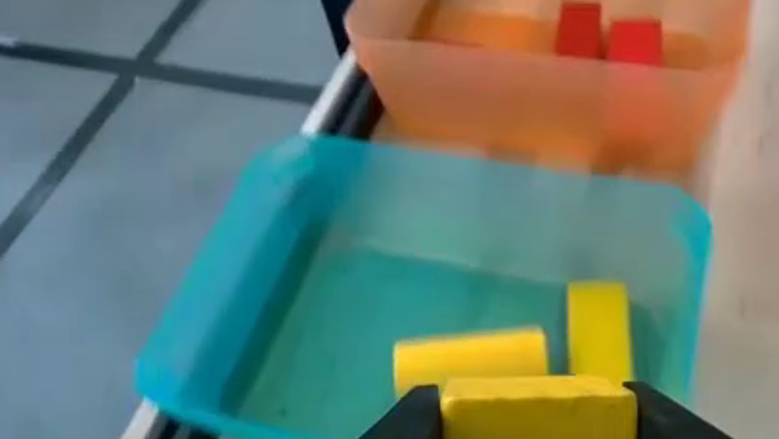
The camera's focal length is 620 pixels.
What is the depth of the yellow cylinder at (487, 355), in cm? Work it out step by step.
Physical size ≈ 6.0 cm
Endpoints: (394, 369), (545, 347)
Apparent size = √((545 − 394)² + (369 − 347)²) = 153 px
Depth = focal length × physical size / apparent size = 620 × 6.0 / 153 = 24.3 cm
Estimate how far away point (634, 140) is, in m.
0.30
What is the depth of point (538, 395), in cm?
9.0
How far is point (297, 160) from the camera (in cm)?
26.6
